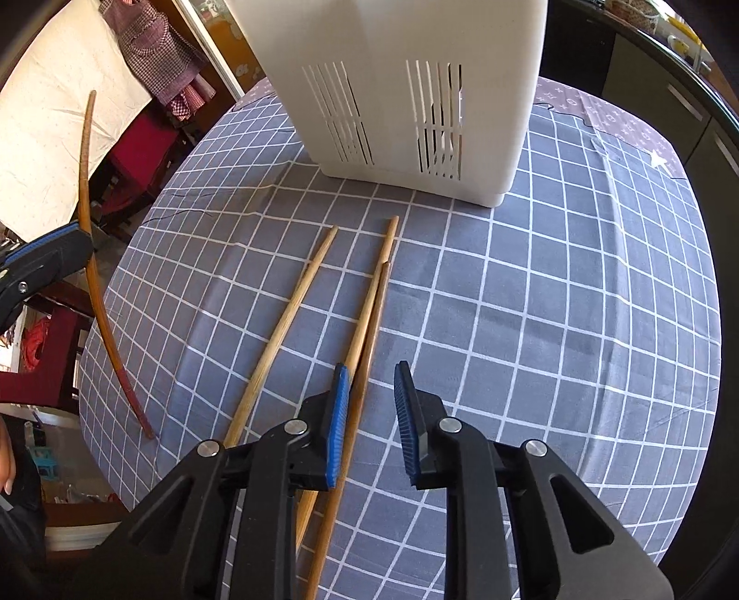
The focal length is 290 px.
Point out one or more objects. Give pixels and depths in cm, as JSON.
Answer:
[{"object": "holder", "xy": [415, 93], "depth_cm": 10.0}]

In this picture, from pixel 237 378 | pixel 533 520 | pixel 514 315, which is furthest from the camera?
pixel 237 378

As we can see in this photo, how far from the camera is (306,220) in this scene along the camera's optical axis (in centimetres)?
18.6

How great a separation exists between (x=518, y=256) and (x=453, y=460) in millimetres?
124

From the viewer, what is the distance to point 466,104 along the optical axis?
0.313 ft

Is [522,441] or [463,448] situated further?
[522,441]

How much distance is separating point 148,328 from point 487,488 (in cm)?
25.8

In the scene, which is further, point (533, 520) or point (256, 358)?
point (256, 358)

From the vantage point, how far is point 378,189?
0.598 feet

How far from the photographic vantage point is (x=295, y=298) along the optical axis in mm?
161

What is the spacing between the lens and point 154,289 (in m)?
0.205

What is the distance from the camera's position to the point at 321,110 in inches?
5.11

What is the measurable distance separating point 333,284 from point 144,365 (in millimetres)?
179

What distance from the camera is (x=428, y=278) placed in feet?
0.505

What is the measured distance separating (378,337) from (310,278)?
2.12 inches

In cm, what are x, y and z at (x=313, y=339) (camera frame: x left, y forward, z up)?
(3.0, 15.7, -1.9)

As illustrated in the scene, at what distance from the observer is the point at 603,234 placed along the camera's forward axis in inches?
5.37

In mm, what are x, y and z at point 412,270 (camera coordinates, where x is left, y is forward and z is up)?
(-25, 157, 19)
